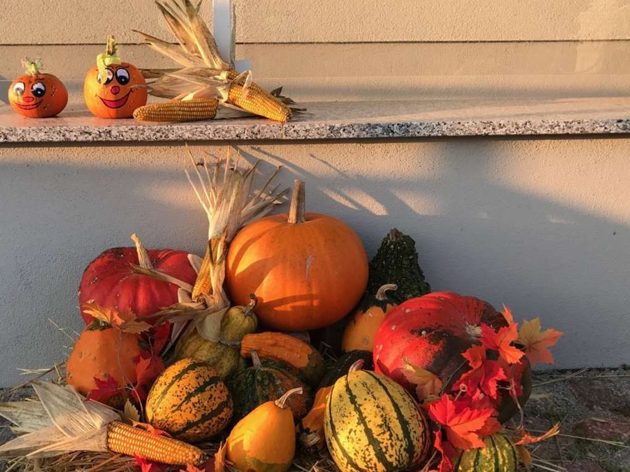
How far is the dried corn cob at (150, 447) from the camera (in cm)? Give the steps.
Edges: (106, 434), (206, 459)
Physical size ~ 33.2 cm
Size in the image = sqrt((206 - 106)**2 + (459 - 434)**2) = 103 px
Focal length ~ 690 px
Depth = focal length * physical size / size in the image = 690 * 33.2 / 103 = 222.4 cm
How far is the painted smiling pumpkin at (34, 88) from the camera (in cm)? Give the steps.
Edges: (7, 92), (68, 92)
Physical size ~ 27.5 cm
Size in the image = 68 - 7 = 61 px
Depth = focal length * physical size / size in the image = 690 * 27.5 / 61 = 311.1 cm
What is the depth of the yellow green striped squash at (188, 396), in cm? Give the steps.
Edges: (145, 403), (233, 403)
Physical size ~ 29.4 cm
Size in the image = 233 - 145 = 88 px
Depth = focal length * physical size / size in the image = 690 * 29.4 / 88 = 230.5 cm
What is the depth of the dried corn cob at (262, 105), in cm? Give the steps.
Edges: (229, 88), (291, 115)
Physical size ~ 29.2 cm
Size in the image = sqrt((291 - 229)**2 + (115 - 88)**2) = 68 px
Depth = focal length * physical size / size in the image = 690 * 29.2 / 68 = 296.3 cm
